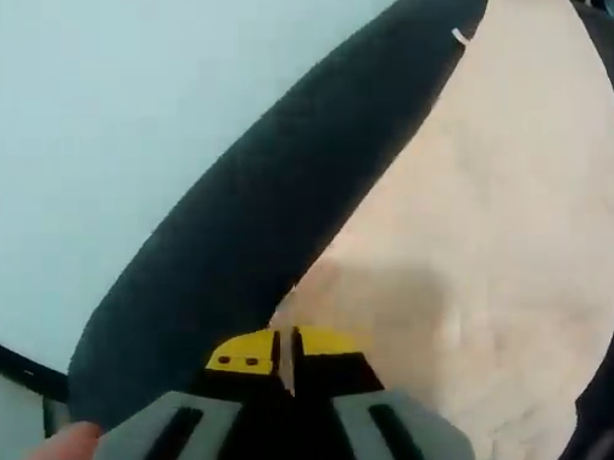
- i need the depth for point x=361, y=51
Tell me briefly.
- Roughly 299 millimetres.
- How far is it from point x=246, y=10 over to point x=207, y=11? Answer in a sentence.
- My estimate is 62 millimetres.
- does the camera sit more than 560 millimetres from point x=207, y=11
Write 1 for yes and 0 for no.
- 0
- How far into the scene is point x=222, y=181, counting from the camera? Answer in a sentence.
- The depth is 276 millimetres.
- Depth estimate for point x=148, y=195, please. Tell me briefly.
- Approximately 297 millimetres.
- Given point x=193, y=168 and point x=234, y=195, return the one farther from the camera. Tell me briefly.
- Farther: point x=193, y=168
